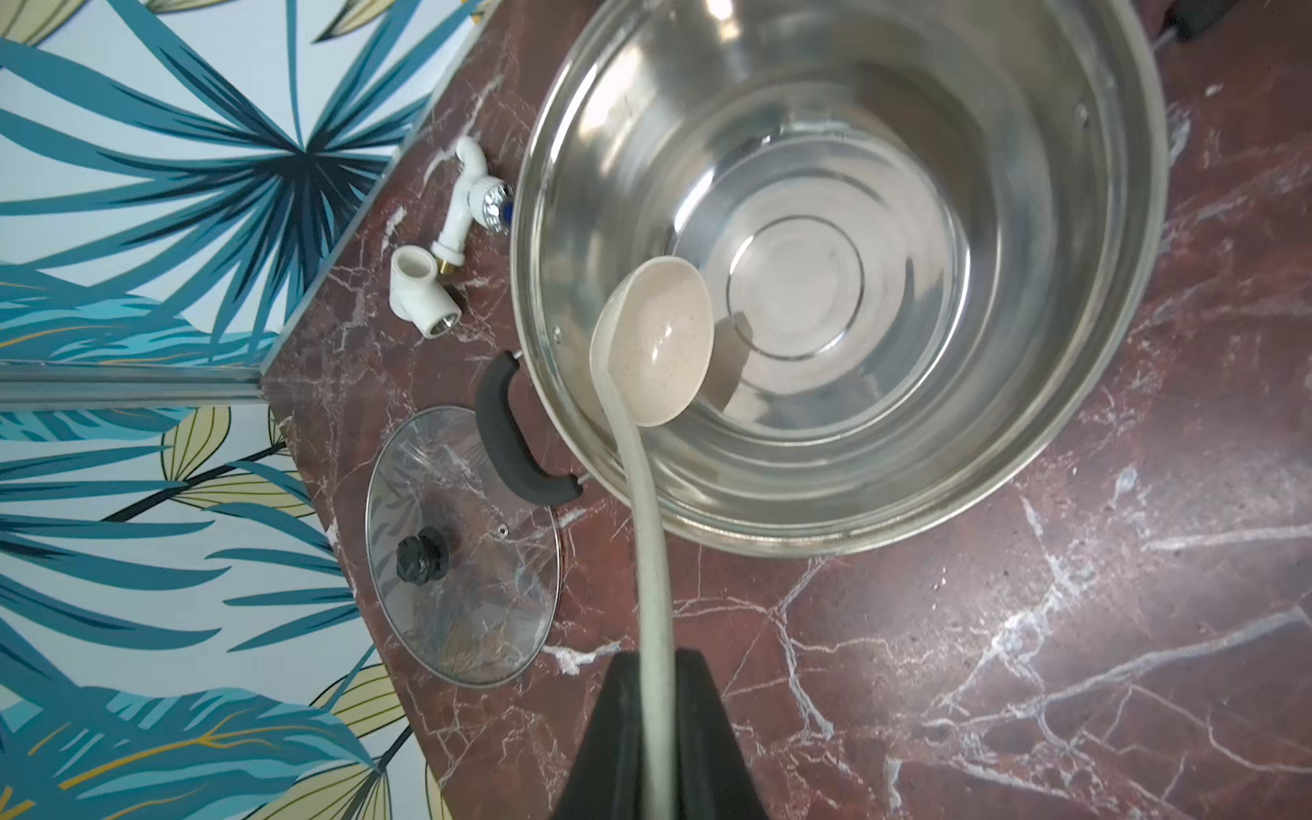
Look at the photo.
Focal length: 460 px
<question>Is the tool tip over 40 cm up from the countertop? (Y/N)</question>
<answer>N</answer>
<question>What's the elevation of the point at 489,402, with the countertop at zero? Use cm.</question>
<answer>about 12.8 cm</answer>
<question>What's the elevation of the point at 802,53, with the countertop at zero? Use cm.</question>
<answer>about 6.2 cm</answer>
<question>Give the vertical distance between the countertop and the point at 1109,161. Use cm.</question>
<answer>about 10.8 cm</answer>
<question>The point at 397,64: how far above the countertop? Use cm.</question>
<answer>about 2.2 cm</answer>
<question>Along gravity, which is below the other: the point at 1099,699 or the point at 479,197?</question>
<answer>the point at 1099,699</answer>
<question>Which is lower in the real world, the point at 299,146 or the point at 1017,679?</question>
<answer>the point at 1017,679</answer>
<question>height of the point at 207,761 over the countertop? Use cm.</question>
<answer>about 12.1 cm</answer>
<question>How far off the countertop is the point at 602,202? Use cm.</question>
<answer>about 8.3 cm</answer>
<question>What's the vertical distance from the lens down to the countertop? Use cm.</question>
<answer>about 31.7 cm</answer>
